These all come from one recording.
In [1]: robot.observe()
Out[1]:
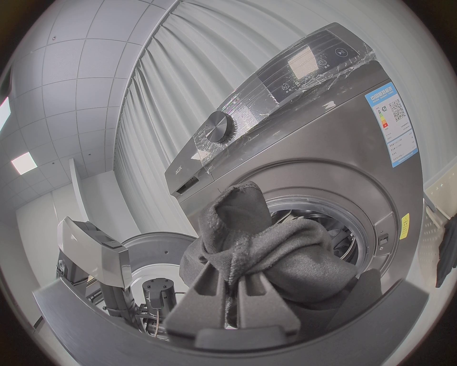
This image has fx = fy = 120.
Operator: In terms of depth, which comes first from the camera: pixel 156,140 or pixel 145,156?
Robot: pixel 156,140
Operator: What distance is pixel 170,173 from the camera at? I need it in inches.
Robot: about 15.0in
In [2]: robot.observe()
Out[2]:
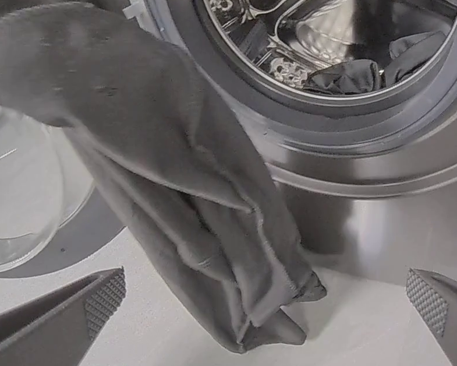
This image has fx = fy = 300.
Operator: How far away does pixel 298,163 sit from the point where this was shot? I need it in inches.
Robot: about 15.1in
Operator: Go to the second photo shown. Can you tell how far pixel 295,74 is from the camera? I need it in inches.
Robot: about 22.2in
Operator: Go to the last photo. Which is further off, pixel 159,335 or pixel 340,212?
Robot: pixel 159,335
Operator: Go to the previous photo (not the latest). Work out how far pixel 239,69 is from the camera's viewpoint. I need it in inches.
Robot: about 24.8in
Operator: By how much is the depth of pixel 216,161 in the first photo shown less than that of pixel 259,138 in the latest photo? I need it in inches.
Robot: 5.4in
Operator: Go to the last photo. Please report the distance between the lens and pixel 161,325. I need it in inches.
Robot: about 23.6in
